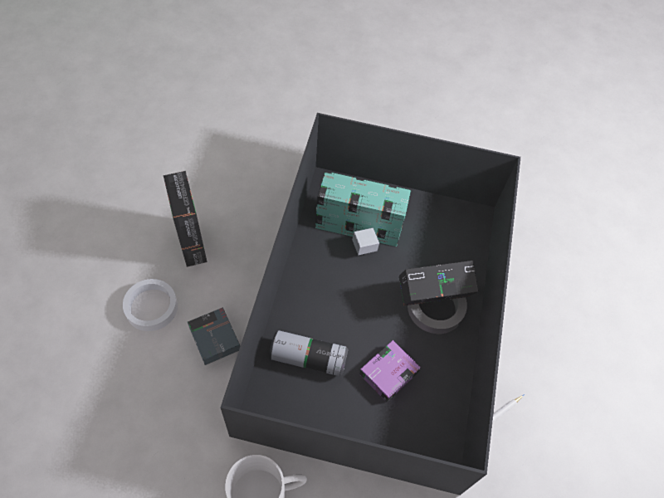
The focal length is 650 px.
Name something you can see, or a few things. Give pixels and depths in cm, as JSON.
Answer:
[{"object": "box", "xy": [213, 335], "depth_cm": 117.3}, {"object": "mug", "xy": [259, 479], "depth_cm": 107.5}]

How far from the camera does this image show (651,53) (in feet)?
5.420

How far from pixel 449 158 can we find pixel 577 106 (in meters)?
0.465

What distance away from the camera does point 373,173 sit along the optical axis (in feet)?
4.521

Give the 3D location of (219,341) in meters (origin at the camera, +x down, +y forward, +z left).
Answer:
(0.166, 1.168, 0.202)

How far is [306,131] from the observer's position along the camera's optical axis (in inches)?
57.44

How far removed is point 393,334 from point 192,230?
417 millimetres

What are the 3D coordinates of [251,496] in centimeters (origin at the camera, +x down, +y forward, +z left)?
(40.4, 106.0, 13.2)

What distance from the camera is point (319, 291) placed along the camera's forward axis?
125.6 cm

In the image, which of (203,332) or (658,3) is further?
(658,3)

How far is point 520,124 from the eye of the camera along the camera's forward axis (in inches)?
59.32

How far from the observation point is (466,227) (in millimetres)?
1351

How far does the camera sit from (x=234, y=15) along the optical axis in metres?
1.636

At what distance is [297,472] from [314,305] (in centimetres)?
30.9

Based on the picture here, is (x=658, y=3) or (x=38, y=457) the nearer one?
(x=38, y=457)

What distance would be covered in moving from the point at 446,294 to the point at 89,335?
25.68 inches

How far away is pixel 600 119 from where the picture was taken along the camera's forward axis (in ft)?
5.015

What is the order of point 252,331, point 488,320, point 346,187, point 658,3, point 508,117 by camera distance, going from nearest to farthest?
1. point 252,331
2. point 488,320
3. point 346,187
4. point 508,117
5. point 658,3
